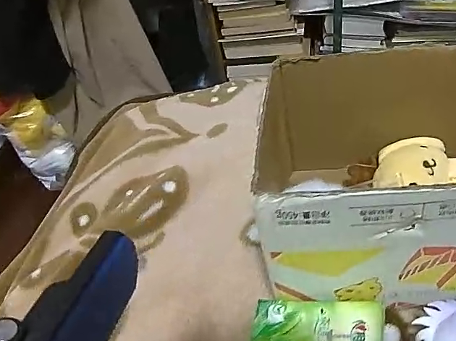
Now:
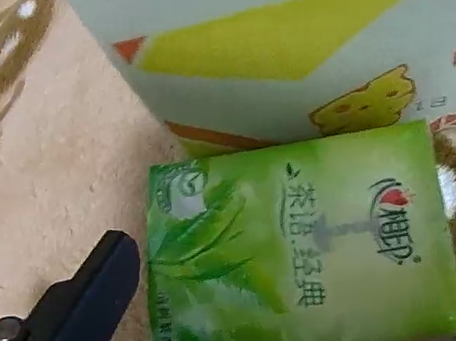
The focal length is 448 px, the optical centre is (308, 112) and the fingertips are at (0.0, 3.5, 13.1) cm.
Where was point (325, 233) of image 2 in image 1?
[331, 336]
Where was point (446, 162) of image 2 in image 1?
[395, 323]
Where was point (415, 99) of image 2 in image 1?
[382, 291]
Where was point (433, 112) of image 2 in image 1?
[391, 298]
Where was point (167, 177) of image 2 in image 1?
[267, 305]
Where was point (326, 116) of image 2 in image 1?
[342, 292]
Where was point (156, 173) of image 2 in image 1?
[262, 302]
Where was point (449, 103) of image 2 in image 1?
[399, 296]
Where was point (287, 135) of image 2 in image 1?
[323, 298]
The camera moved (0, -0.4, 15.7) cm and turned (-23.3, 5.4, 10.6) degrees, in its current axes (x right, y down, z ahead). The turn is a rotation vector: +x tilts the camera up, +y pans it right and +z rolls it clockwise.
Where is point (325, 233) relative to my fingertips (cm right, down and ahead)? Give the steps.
Same point in image 1: (331, 336)
Lens distortion: too large to triangulate
Depth by eye ≈ 9.6 cm
Right of the camera = (x - centre x) · depth / focal length = (325 - 308) · 9.6 / 448 = 0.4 cm
Down from the camera = (y - centre y) · depth / focal length = (233 - 112) · 9.6 / 448 = 2.6 cm
From the fingertips = (right, down, depth) - fingertips = (0.4, 2.6, 9.6) - (0.0, 3.5, 13.1) = (0.4, -0.9, -3.5) cm
Is that point where the fingertips would close? maybe
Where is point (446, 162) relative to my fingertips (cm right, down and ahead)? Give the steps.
Same point in image 1: (395, 323)
Lens distortion: too large to triangulate
Depth by eye ≈ 13.2 cm
Right of the camera = (x - centre x) · depth / focal length = (446 - 308) · 13.2 / 448 = 4.1 cm
Down from the camera = (y - centre y) · depth / focal length = (162 - 112) · 13.2 / 448 = 1.5 cm
From the fingertips = (right, down, depth) - fingertips = (4.1, 1.5, 13.2) - (0.0, 3.5, 13.1) = (4.1, -2.0, 0.1) cm
Is that point where the fingertips would close? no
